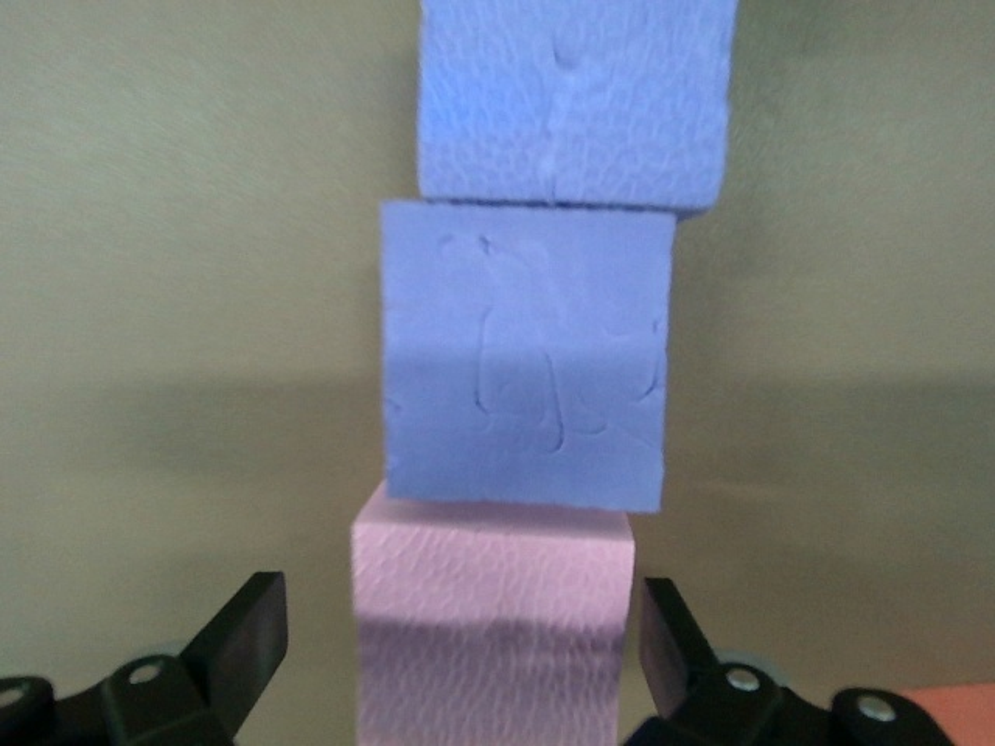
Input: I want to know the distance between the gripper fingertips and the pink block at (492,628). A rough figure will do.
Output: The pink block at (492,628) is 1 inch away.
